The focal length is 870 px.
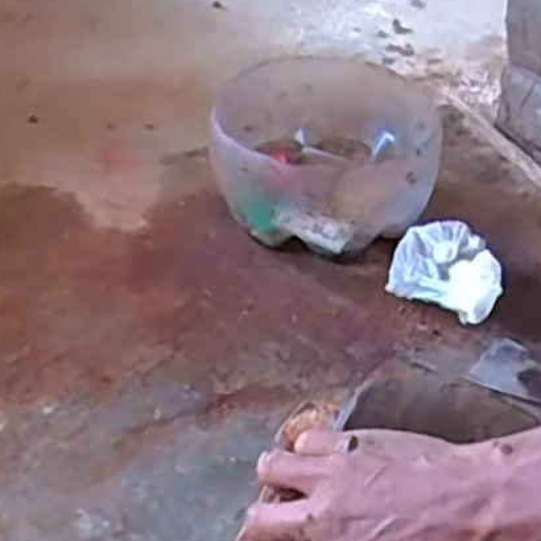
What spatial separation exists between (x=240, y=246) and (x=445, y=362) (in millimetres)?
261

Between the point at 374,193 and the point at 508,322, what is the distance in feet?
0.606

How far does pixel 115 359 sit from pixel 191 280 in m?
0.131

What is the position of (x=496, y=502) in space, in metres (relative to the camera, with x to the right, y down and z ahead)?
(0.113, 0.116, 0.420)

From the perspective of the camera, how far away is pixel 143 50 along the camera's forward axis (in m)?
1.348

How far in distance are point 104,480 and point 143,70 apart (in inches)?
29.56

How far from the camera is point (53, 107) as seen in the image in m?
1.188

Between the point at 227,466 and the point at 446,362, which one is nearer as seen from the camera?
the point at 227,466

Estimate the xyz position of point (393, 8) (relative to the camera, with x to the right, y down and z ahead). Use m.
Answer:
(0.205, -0.428, 1.453)

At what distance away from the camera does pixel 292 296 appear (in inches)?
34.74

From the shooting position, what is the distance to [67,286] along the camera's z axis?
0.894 m

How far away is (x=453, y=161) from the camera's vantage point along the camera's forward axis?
3.664 ft

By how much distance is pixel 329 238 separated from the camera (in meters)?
0.882

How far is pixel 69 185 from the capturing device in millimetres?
1029

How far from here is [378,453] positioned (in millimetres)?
463

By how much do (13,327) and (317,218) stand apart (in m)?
0.312

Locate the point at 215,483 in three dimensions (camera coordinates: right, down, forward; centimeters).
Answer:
(-4.5, 17.6, 70.5)

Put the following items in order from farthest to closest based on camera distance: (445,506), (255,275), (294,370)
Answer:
(255,275) > (294,370) > (445,506)

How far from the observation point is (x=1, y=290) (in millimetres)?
885

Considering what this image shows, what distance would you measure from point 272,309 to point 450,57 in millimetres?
629

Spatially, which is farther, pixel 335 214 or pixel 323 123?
pixel 323 123

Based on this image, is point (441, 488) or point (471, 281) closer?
point (441, 488)

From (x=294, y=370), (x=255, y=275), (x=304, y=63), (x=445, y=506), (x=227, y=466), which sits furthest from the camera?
(x=304, y=63)
